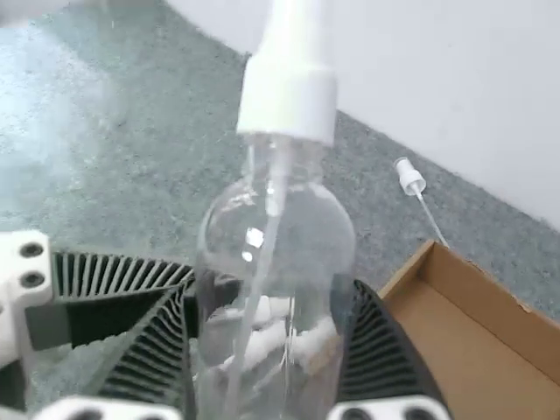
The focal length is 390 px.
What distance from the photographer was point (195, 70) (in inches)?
20.94

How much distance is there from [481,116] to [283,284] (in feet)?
1.32

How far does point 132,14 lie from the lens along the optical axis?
579mm

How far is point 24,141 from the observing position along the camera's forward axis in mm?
408

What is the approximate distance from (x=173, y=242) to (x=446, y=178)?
32.6 centimetres

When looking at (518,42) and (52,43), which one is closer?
(518,42)

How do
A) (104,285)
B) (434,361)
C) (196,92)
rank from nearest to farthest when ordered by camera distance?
(104,285) → (434,361) → (196,92)

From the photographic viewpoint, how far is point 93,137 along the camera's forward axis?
423 millimetres

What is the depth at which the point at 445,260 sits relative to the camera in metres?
0.34

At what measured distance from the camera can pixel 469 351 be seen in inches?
13.18

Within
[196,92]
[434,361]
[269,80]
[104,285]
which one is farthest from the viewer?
[196,92]

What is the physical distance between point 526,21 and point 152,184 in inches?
14.92

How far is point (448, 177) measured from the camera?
0.48 metres

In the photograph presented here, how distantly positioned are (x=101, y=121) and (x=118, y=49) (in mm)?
143

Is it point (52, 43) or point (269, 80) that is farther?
point (52, 43)

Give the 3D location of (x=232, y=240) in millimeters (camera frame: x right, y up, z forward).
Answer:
(-16, -8, 110)

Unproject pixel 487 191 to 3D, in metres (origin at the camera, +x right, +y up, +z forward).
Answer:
(0.237, 0.023, 0.471)

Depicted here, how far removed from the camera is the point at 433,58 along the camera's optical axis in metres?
0.42

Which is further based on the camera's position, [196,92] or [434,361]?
[196,92]

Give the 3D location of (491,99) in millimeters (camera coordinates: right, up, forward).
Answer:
(210, 115, 410)

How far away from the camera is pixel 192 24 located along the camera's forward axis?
0.59 metres

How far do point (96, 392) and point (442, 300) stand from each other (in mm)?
338

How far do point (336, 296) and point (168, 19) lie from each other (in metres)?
0.59
